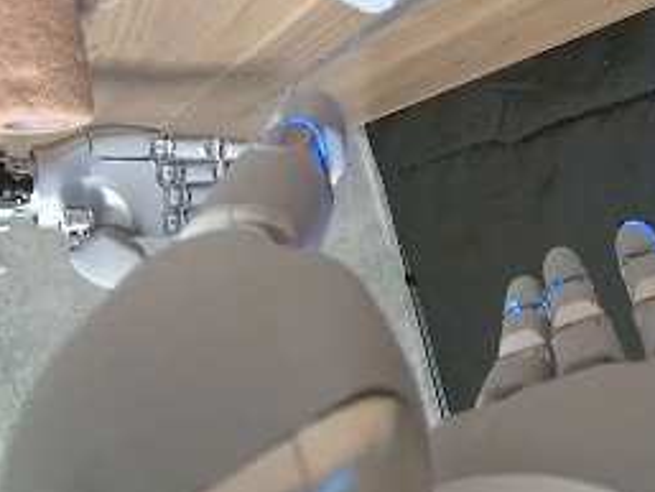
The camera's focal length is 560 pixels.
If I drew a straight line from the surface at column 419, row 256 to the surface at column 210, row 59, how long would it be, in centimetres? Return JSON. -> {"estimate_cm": 69.3}
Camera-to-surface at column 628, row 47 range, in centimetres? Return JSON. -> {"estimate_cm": 61.8}
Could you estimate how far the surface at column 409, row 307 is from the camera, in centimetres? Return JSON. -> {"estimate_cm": 120.7}
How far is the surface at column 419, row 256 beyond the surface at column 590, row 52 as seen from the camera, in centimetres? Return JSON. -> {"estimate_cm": 48.1}
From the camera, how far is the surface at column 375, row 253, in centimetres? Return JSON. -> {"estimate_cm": 118.6}
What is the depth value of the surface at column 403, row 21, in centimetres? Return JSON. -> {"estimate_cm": 48.3}
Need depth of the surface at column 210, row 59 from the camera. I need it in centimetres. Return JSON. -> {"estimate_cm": 54.6}
